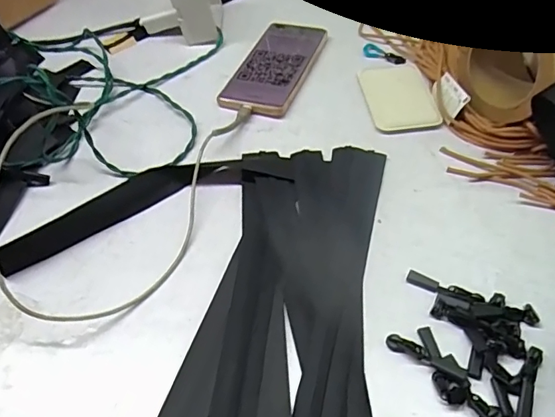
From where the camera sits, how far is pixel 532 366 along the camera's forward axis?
1.088 ft

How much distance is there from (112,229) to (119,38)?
12.09 inches

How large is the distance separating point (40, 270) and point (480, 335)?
347 mm

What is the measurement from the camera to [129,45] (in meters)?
0.623

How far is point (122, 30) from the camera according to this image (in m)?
0.633

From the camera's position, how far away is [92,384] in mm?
338

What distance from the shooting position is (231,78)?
1.803ft

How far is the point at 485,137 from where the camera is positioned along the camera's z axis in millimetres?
473

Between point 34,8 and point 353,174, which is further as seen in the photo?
point 34,8

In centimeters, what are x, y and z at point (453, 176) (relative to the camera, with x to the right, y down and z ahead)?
(16.1, -2.9, 45.0)

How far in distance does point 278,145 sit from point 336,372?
0.772ft

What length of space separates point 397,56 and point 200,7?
0.237 m

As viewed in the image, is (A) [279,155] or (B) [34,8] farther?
(B) [34,8]

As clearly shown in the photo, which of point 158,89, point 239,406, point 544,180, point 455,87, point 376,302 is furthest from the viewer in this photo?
point 158,89

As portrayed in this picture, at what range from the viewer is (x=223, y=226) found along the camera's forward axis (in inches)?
16.53

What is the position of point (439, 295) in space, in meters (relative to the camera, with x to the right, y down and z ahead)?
(0.121, 0.065, 0.368)

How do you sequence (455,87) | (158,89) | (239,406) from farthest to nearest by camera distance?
(158,89) > (455,87) > (239,406)

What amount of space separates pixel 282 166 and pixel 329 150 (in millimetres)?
50

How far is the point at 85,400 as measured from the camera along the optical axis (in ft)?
1.084

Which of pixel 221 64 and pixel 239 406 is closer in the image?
pixel 239 406

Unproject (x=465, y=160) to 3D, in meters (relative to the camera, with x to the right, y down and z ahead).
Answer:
(0.176, -0.045, 0.460)

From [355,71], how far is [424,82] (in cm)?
7.5

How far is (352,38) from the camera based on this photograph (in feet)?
1.971
